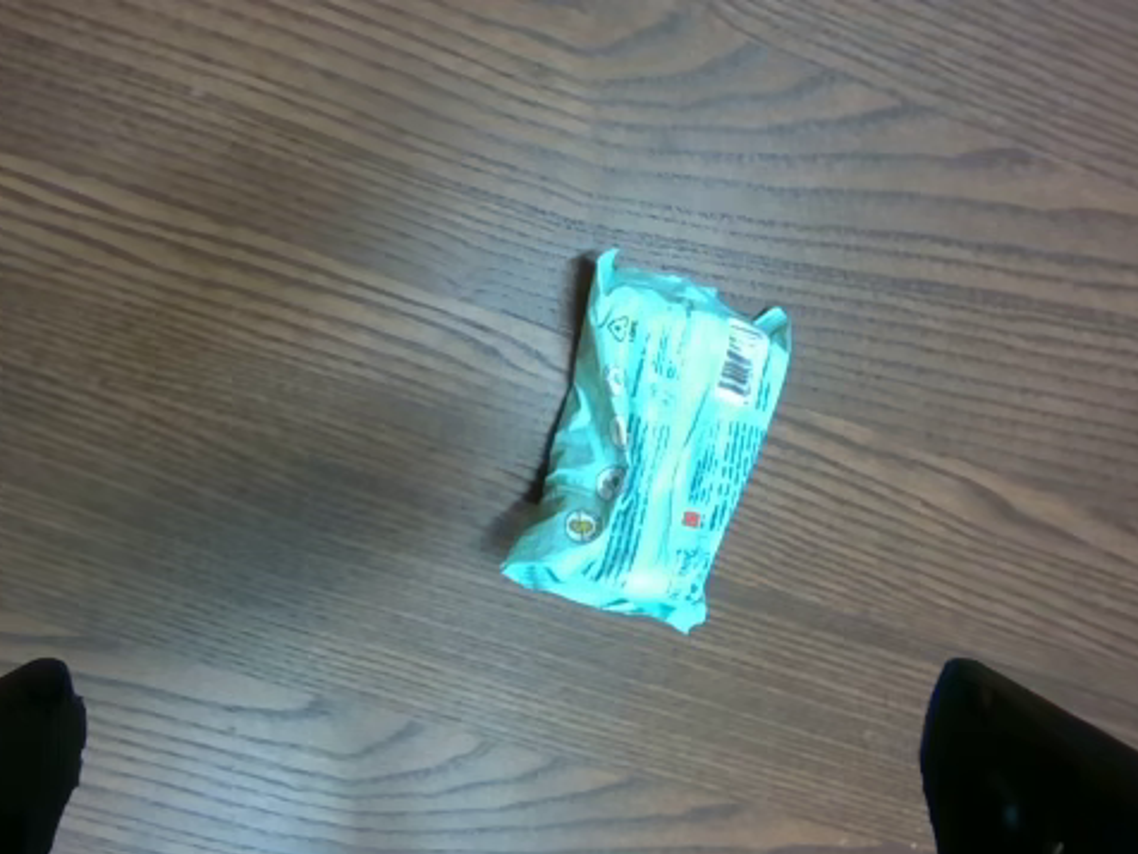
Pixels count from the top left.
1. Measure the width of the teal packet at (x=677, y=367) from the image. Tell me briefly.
The teal packet at (x=677, y=367) measures 0.069 metres across.
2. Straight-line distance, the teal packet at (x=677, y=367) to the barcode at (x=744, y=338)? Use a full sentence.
The vector from the teal packet at (x=677, y=367) to the barcode at (x=744, y=338) has a length of 0.028 metres.
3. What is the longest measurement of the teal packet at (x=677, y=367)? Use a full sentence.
The overall length of the teal packet at (x=677, y=367) works out to 0.119 metres.
